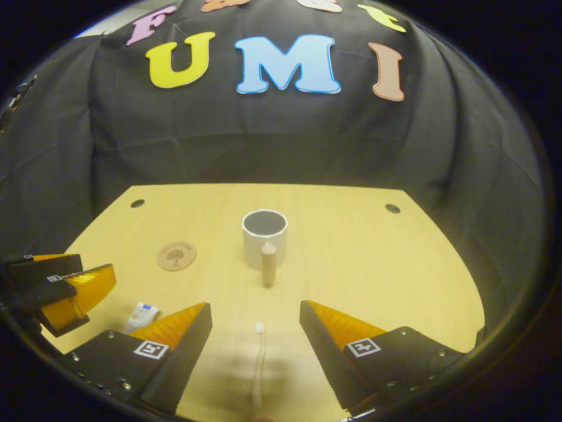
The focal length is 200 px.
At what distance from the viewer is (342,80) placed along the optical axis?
47.6 centimetres

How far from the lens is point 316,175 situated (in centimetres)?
69.6

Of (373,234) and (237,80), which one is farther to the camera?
(237,80)

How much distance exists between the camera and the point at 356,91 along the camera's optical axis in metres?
0.496

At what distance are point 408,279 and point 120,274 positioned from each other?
609 mm

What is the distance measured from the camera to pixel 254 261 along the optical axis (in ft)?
1.084

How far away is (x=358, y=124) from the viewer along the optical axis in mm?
575

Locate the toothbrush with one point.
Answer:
(258, 366)

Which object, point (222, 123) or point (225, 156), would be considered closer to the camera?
point (222, 123)

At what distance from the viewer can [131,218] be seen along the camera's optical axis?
1.432 feet

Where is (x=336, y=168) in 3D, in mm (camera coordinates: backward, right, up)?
(-677, 207, 177)

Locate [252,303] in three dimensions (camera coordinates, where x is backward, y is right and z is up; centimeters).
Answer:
(-27.9, -4.3, -17.3)

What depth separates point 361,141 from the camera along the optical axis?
61.0cm

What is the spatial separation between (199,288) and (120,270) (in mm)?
198

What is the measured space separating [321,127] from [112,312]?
0.800 metres

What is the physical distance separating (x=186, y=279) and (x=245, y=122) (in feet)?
1.885

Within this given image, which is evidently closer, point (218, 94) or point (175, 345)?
point (175, 345)

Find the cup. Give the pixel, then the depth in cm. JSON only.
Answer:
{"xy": [264, 237], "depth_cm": 29.1}

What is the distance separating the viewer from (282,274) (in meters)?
0.339
